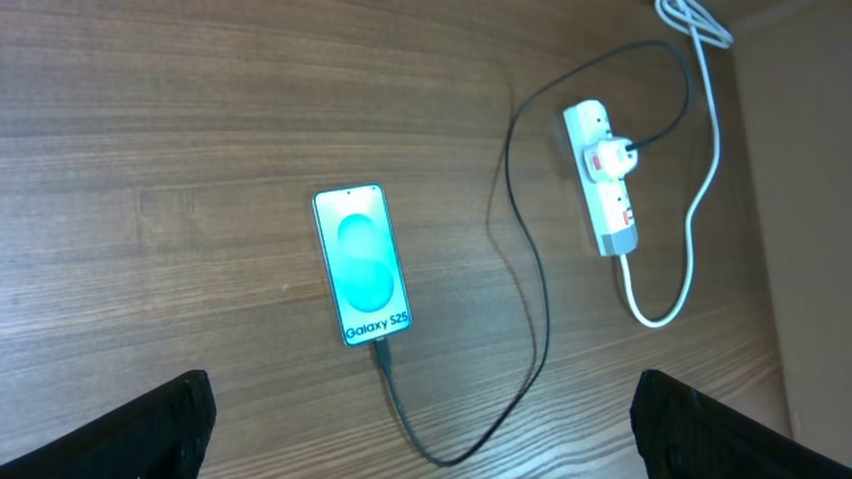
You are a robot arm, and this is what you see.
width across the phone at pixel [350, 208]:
70 mm
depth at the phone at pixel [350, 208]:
414 mm
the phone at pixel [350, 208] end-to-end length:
147 mm
